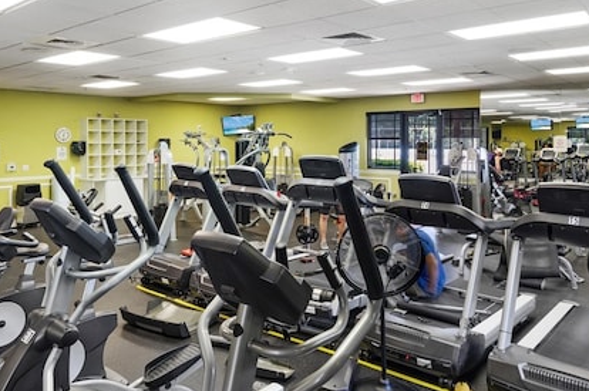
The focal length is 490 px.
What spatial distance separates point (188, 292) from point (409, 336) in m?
2.23

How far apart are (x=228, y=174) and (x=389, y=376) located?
2139 millimetres

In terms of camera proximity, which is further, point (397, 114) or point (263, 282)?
point (397, 114)

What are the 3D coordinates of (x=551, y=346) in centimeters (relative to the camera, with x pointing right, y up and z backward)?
(170, -99, -331)

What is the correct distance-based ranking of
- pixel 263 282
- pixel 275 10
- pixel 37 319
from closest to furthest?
pixel 263 282
pixel 37 319
pixel 275 10

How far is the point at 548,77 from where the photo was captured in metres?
7.68

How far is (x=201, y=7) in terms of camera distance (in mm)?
3880

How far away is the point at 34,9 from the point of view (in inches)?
151

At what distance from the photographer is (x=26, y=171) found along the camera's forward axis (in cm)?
928

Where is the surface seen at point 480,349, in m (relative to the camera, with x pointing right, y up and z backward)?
(1.23, -1.01, -3.32)

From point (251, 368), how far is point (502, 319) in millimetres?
2156

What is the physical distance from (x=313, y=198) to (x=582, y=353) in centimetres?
202

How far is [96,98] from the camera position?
1027 centimetres

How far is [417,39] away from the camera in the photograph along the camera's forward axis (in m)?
5.06

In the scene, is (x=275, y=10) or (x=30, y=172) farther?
(x=30, y=172)

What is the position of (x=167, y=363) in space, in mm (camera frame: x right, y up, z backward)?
(-571, -750, -2239)

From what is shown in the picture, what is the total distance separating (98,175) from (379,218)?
28.9ft

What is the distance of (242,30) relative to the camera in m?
4.67

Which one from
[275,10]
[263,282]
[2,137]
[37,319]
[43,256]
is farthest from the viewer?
[2,137]

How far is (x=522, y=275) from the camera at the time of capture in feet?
17.5

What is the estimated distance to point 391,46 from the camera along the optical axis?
17.8 feet

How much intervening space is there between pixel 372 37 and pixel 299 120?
23.0 ft

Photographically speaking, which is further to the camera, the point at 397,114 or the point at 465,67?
the point at 397,114
